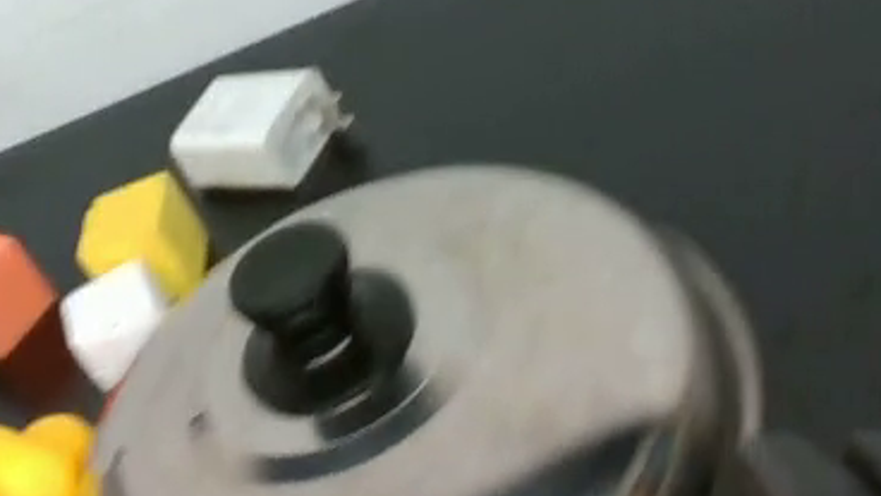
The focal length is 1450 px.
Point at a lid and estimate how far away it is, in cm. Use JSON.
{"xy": [448, 434], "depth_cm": 39.0}
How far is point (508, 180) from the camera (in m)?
0.477
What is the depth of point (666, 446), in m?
0.377
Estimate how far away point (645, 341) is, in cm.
39.9
